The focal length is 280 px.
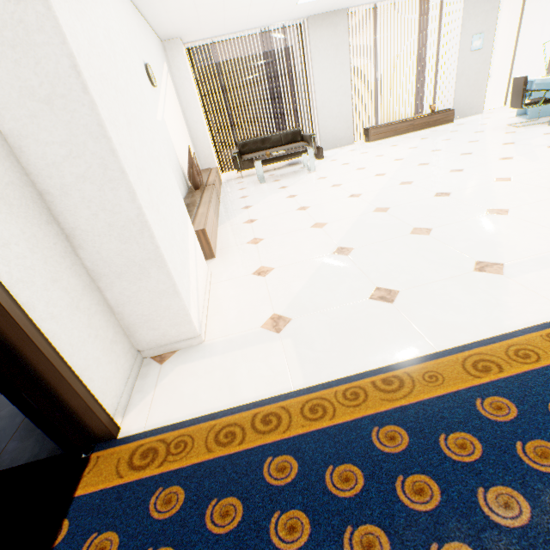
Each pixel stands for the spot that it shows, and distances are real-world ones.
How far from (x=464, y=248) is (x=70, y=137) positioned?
2.57 meters

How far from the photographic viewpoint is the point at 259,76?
176ft

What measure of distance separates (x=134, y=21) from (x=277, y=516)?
18.9 feet

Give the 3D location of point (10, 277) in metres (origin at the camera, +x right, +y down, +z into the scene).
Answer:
(-0.97, 0.01, 1.01)

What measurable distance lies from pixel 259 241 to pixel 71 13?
2.20 meters

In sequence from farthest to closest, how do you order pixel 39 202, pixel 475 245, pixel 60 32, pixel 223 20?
pixel 223 20 → pixel 475 245 → pixel 39 202 → pixel 60 32

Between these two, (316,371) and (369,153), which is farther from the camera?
(369,153)

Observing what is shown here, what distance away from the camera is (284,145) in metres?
7.07

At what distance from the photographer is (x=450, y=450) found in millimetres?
1001

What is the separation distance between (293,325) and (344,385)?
542 mm

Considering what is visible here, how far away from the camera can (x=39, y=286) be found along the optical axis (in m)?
1.12

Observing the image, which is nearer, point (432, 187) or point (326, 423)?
point (326, 423)

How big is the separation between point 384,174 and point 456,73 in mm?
5929

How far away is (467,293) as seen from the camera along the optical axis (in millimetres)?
1704

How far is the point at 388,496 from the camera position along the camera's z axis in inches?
36.4

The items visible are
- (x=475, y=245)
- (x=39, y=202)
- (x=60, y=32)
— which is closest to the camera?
(x=60, y=32)

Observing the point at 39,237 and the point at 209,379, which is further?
the point at 209,379

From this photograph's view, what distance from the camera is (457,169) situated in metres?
3.93

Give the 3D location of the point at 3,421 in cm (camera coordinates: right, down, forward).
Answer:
(-154, 83, 156)

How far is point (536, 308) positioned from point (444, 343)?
0.57 metres

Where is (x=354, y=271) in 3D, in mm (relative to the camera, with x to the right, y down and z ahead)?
(627, -24, 2168)

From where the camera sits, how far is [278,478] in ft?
3.40

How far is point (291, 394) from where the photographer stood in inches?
52.5
